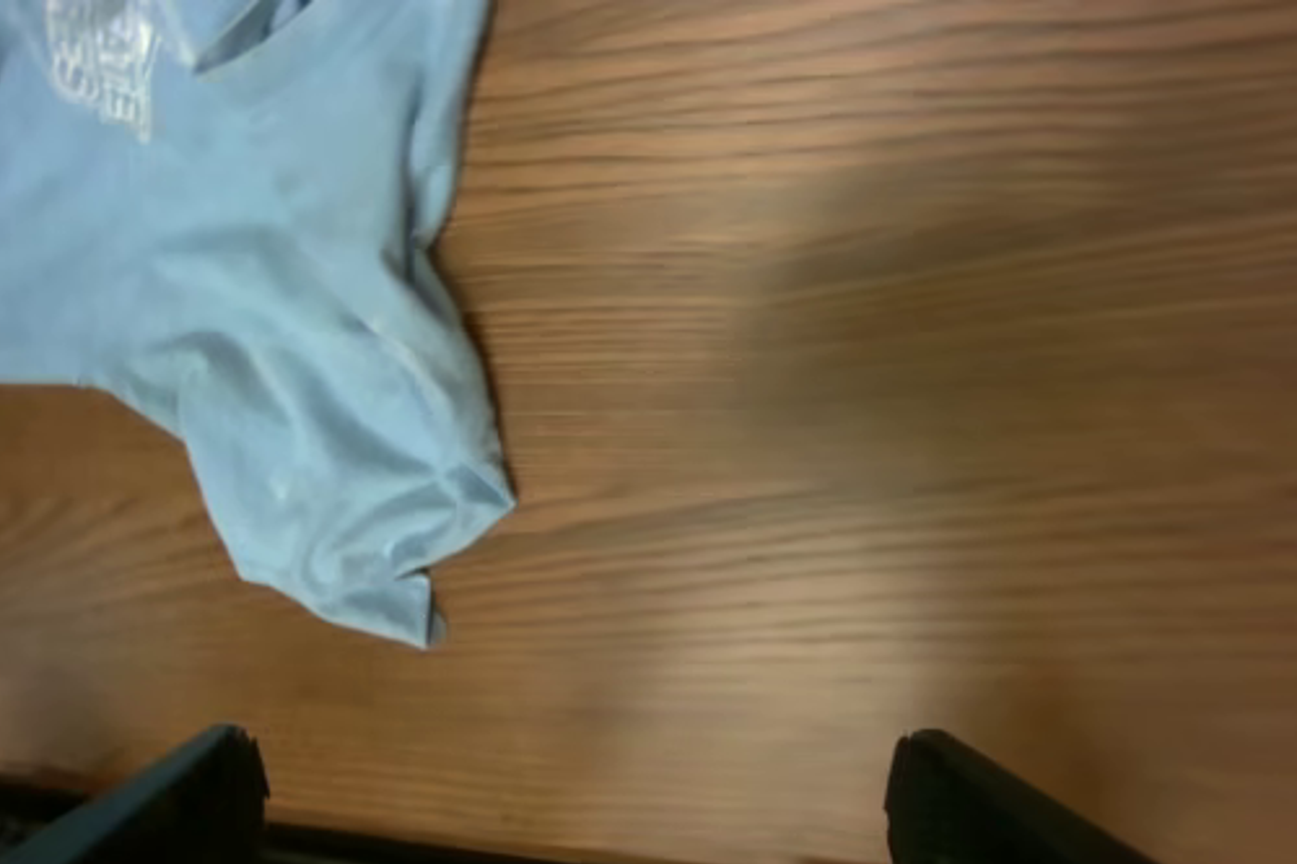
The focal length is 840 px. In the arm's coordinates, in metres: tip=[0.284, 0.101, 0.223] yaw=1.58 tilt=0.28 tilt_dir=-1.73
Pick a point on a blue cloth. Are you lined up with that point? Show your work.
Blue cloth: at (99, 193)
Spot straight below the gripper: (755, 327)
Gap right in the image ≈ -0.287 m
Gap up in the image ≈ 0.042 m
Image right, in the arm's axes = (cos(yaw), sin(yaw)) = (cos(1.58), sin(1.58)) = (-0.009, 1.000)
Image up, in the arm's axes = (-sin(yaw), cos(yaw)) = (-1.000, -0.009)
Move = gap right × image right + gap up × image up = -0.287 × (-0.009, 1.000) + 0.042 × (-1.000, -0.009) = (-0.039, -0.287) m
Goal = tip + move = (0.284, 0.101) + (-0.039, -0.287) = (0.245, -0.186) m
Length of the move = √((-0.039)² + (-0.287)²) = 0.290 m
Lined up (within 0.02 m)? 0.290 ≥ 0.02, so no
